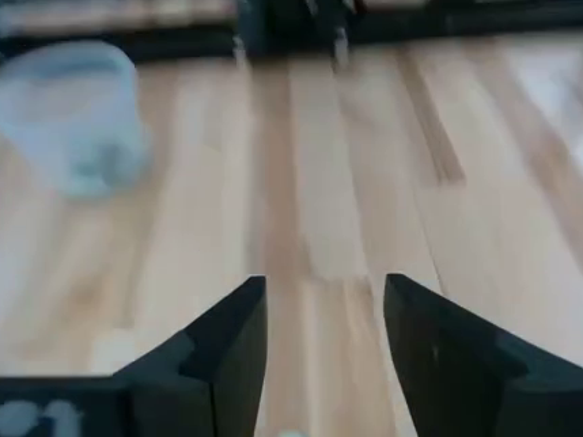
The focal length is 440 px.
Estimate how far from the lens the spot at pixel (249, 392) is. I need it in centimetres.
7.9 centimetres
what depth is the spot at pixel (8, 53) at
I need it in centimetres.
50.9 centimetres
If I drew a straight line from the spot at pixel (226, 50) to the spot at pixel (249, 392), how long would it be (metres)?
0.471 metres
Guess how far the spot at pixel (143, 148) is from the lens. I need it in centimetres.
35.8 centimetres
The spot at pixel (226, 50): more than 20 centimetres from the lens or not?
yes
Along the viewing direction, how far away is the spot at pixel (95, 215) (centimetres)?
34.6 centimetres
